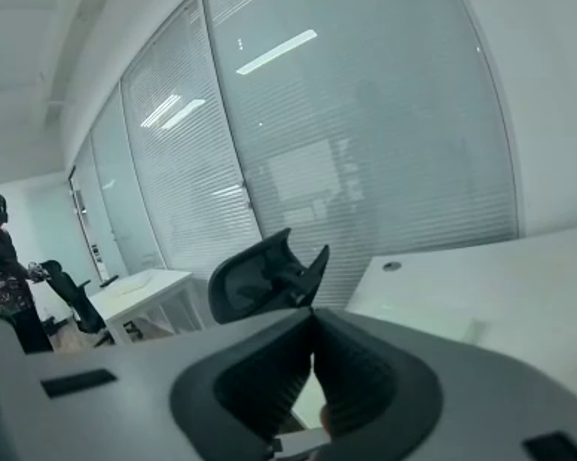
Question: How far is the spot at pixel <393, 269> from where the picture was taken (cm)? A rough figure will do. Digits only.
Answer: 71

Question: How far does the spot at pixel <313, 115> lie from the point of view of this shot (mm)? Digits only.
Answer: 785

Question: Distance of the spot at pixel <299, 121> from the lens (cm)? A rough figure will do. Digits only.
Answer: 82

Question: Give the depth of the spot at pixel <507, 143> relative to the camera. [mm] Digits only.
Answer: 482

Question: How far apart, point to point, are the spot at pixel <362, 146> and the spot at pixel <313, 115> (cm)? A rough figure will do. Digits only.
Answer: 23

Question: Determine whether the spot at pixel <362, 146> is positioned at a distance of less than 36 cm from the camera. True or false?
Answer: False

